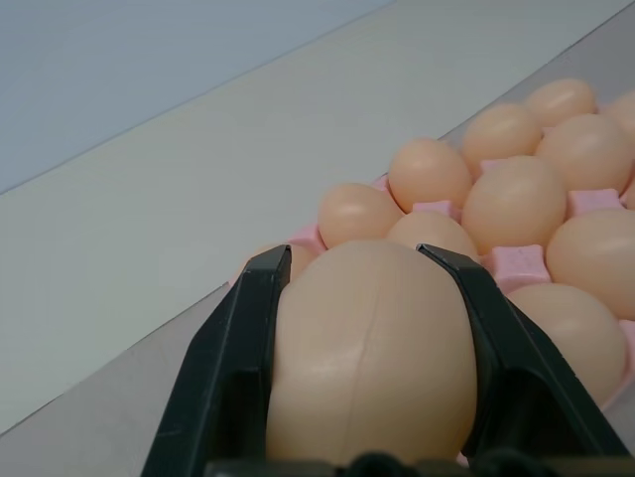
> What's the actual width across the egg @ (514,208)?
4.1 centimeters or so.
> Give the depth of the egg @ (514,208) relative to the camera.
It's 15.4 centimeters away.
